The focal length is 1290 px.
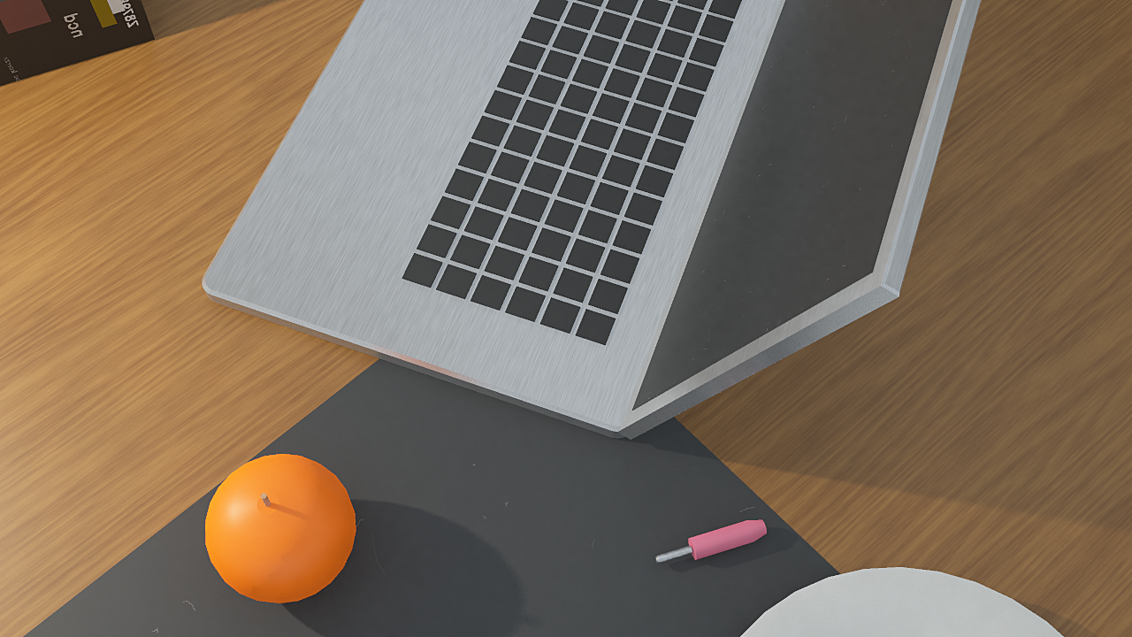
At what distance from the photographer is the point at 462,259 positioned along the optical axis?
2.193 ft

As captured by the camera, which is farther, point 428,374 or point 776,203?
point 428,374

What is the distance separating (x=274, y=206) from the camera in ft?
2.244

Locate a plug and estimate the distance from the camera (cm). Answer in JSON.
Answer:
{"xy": [718, 541], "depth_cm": 60.0}

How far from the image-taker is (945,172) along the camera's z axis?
71.4 cm

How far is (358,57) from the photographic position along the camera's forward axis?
0.733 meters

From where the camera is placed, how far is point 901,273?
17.53 inches

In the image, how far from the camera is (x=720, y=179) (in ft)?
2.236

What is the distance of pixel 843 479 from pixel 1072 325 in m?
0.154

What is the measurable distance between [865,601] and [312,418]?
0.278 m

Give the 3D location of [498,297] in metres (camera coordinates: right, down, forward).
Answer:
(-0.035, -0.011, 0.658)

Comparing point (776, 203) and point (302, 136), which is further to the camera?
point (302, 136)

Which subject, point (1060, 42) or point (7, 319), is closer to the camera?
point (7, 319)

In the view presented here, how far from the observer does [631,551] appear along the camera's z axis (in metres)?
0.608

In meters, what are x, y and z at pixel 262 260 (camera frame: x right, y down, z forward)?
(-0.158, -0.030, 0.668)

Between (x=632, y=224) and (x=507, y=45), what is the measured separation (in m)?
0.140

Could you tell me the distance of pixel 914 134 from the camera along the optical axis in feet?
1.574

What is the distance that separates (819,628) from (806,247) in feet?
0.589
